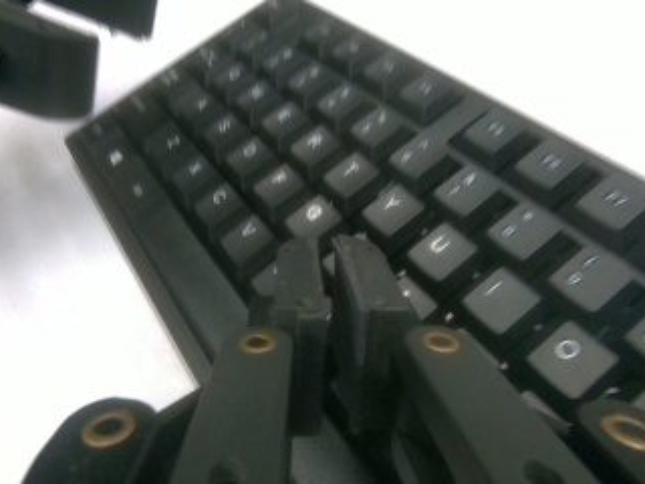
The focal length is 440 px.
<question>Is point (142, 198) more in the foreground than point (21, 188)?
A) Yes B) No</question>
<answer>A)</answer>
<question>Is point (609, 103) more in the foreground than point (383, 238)?
A) No B) Yes</question>
<answer>A)</answer>
<question>Is point (140, 168) more in the foreground than point (466, 55)?
A) No B) Yes</question>
<answer>B)</answer>
<question>What's the camera's distance to point (109, 214)?
A) 1.5 in B) 6.2 in C) 3.1 in D) 12.6 in</question>
<answer>B)</answer>
